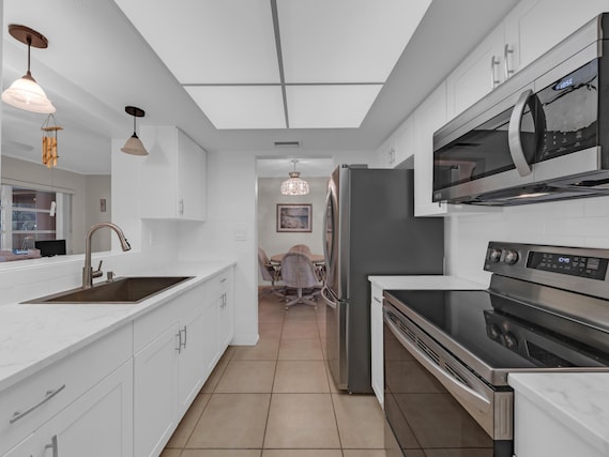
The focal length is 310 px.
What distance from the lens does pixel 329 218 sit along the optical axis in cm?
253

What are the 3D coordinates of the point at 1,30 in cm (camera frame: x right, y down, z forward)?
(-102, -67, 100)

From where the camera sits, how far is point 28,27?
1264mm

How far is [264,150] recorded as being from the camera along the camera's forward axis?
327cm

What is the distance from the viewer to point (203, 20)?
120 cm

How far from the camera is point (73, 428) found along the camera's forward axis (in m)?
0.92

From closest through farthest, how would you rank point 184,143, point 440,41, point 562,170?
1. point 562,170
2. point 440,41
3. point 184,143

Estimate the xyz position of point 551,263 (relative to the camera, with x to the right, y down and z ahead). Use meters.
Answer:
(0.99, 0.14, 1.26)

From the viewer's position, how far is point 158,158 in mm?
2601

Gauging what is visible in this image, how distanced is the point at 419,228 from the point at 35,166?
2769mm

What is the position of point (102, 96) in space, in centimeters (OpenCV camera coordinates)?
(-130, -85, 193)

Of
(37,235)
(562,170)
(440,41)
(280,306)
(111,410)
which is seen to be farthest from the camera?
(280,306)

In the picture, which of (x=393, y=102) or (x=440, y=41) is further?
(x=393, y=102)

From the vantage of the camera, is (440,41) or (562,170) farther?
(440,41)

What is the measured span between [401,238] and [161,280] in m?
1.76

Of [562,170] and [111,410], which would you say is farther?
[111,410]

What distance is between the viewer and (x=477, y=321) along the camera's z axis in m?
1.13

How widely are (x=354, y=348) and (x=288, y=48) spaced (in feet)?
6.45

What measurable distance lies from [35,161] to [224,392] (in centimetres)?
212

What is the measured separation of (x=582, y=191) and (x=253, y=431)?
202cm

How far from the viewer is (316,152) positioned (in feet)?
11.0

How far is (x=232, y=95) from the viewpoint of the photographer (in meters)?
1.83

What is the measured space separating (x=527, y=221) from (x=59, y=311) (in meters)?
2.12
